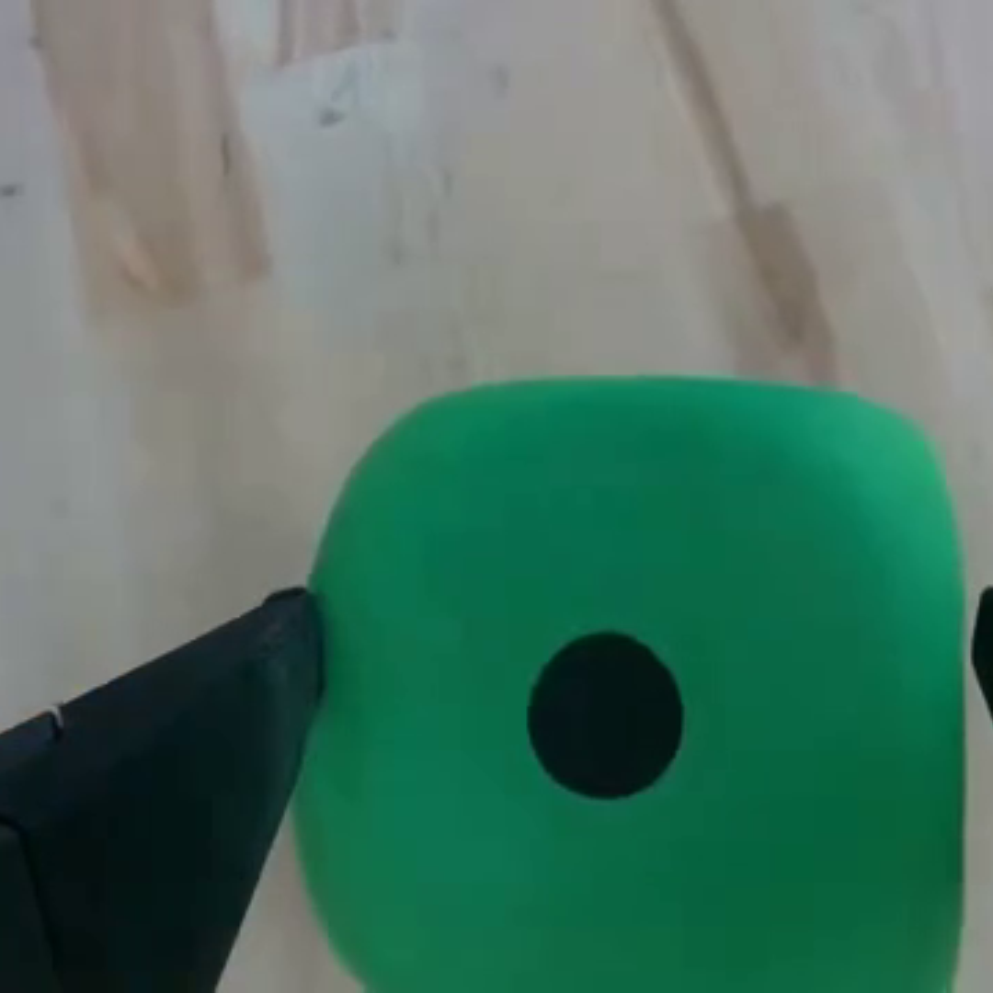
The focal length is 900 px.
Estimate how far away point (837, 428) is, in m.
0.104
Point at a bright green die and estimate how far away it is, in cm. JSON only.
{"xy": [627, 801], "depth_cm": 9.6}
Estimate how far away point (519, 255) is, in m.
0.189
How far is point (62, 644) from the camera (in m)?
0.182
